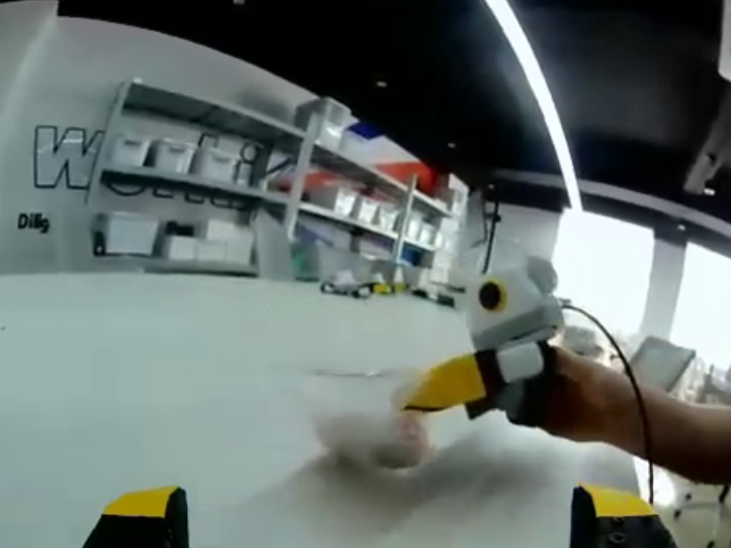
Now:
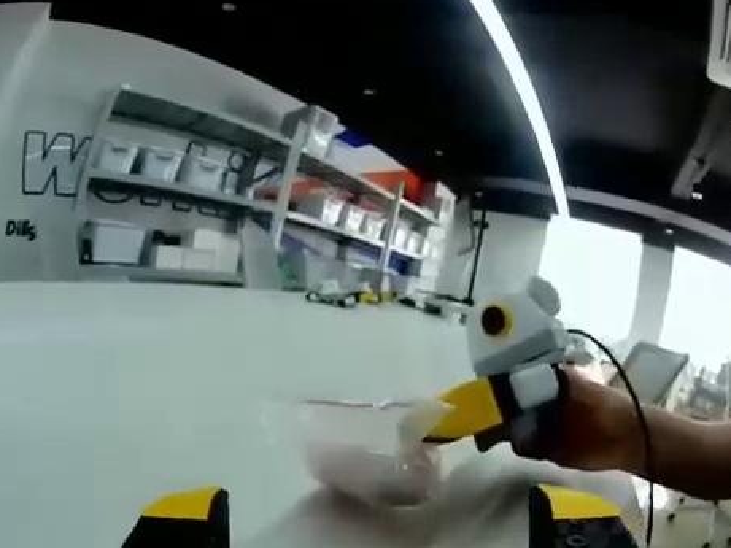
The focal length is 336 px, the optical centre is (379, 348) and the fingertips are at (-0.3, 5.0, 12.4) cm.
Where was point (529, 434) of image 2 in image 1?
[517, 405]
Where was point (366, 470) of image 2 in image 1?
[364, 436]
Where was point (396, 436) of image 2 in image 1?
[390, 405]
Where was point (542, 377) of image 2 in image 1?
[528, 351]
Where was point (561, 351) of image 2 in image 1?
[554, 330]
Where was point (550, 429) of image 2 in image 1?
[538, 401]
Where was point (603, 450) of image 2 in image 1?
[593, 424]
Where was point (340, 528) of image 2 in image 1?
[338, 490]
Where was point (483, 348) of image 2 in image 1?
[480, 323]
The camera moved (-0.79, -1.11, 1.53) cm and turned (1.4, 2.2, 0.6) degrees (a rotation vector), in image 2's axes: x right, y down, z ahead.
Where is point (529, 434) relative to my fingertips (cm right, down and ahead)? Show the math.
In image 1: (517, 405)
Lens distortion: too large to triangulate
Depth ≈ 22.8 cm
Right of the camera ≈ 11.3 cm
Down from the camera ≈ 6.4 cm
Offset = (right, down, depth) - fingertips = (11.3, 6.4, 22.8) - (-0.3, 5.0, 12.4) = (11.6, 1.4, 10.4) cm
Would closing now pinch that exact spot? no
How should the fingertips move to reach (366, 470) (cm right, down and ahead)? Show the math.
In image 1: (364, 436)
Lens distortion: too large to triangulate
Depth ≈ 15.4 cm
Right of the camera ≈ -0.6 cm
Down from the camera ≈ 5.9 cm
Offset = (right, down, depth) - fingertips = (-0.6, 5.9, 15.4) - (-0.3, 5.0, 12.4) = (-0.3, 0.9, 3.0) cm
Would closing now pinch that exact spot? no
